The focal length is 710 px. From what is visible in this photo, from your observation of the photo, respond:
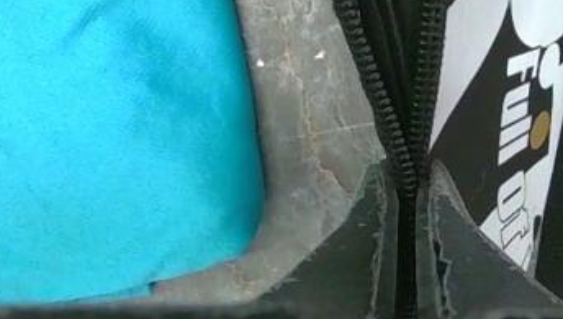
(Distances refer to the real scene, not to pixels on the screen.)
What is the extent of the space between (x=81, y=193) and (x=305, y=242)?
9.4 centimetres

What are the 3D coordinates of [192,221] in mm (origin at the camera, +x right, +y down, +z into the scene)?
(-32, 23, 283)

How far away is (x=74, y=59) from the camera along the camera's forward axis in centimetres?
27.2

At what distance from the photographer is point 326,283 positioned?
86 millimetres

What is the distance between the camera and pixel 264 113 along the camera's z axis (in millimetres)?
298

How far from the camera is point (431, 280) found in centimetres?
8.5

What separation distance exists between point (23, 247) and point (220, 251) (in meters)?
0.071

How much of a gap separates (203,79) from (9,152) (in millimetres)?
74

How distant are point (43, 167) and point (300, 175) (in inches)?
3.85

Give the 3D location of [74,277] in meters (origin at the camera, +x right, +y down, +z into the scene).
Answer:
(-0.075, 0.043, 0.290)

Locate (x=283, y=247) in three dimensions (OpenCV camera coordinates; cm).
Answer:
(0.3, 3.8, 31.8)

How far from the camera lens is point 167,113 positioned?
0.906ft

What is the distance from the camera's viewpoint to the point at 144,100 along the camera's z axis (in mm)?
275

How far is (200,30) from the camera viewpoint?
0.273 m

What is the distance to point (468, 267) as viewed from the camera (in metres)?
0.088

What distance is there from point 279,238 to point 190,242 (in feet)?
0.151

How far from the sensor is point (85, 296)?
30.5 cm
